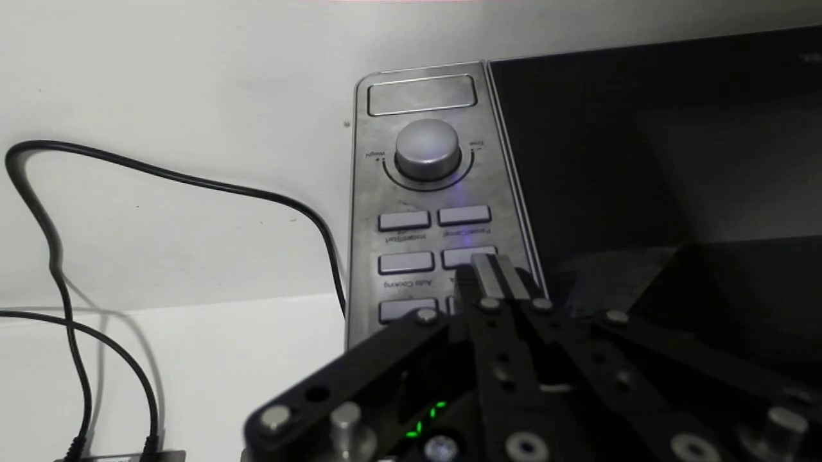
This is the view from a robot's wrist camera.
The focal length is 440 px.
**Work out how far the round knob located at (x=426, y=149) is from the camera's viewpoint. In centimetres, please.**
20.6 centimetres

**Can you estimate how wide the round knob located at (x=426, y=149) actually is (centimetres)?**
3.1 centimetres

